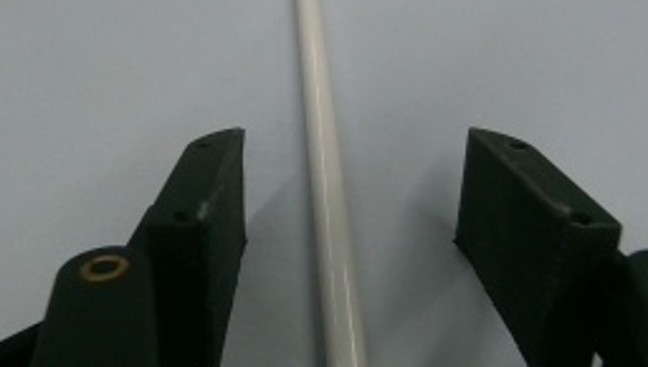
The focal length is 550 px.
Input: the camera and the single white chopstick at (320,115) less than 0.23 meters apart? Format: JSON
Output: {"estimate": true}
